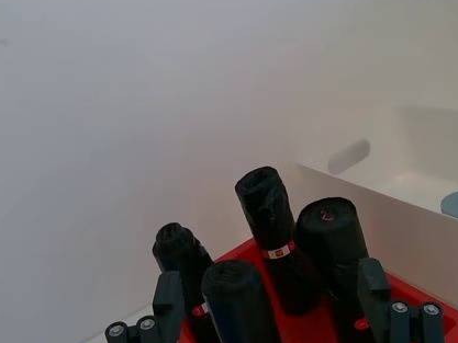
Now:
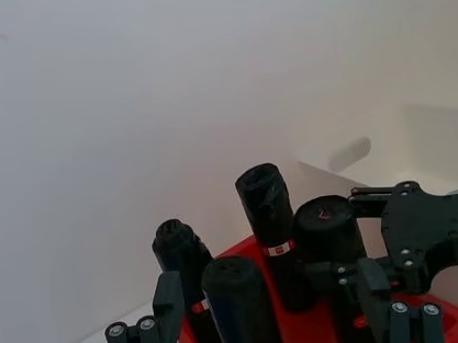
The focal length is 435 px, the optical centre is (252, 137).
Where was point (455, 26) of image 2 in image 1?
[453, 28]
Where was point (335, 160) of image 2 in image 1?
[334, 163]
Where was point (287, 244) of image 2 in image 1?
[286, 247]
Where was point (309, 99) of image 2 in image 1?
[308, 101]
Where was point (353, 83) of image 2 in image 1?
[352, 86]
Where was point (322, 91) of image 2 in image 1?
[321, 94]
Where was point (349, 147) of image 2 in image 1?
[349, 149]
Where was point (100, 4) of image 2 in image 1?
[99, 9]
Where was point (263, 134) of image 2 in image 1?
[262, 137]
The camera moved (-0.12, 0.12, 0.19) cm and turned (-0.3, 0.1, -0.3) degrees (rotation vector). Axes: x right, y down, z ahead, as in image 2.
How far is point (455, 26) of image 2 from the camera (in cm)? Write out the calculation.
Same point in image 1: (453, 28)
Lens distortion: small
Corrected for the turn = (453, 28) rotated by (0.3, -0.1, 0.3) degrees = (453, 27)
Disparity in x = 453 − 455 = -2 px, too small to triangulate
Estimated depth ≈ 72.2 cm
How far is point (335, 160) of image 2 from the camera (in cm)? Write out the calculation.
Same point in image 1: (334, 163)
Lens distortion: small
Corrected for the turn = (334, 163) rotated by (0.3, -0.1, 0.3) degrees = (333, 161)
Disparity in x = 333 − 335 = -2 px, too small to triangulate
Estimated depth ≈ 59.3 cm
